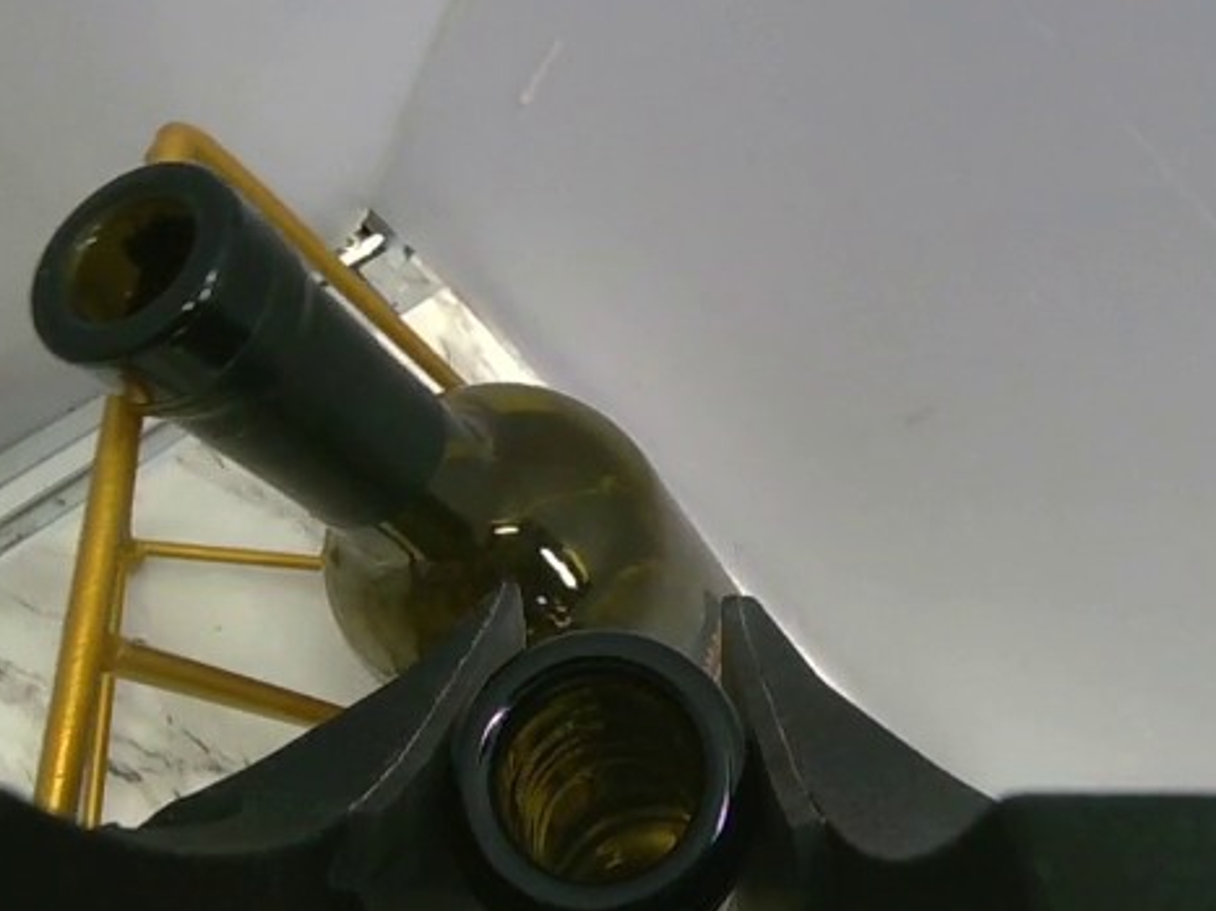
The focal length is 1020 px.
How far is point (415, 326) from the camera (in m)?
0.41
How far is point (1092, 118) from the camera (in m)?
0.26
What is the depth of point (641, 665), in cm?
10.9
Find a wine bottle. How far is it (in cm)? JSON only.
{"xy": [597, 758], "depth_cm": 12.0}
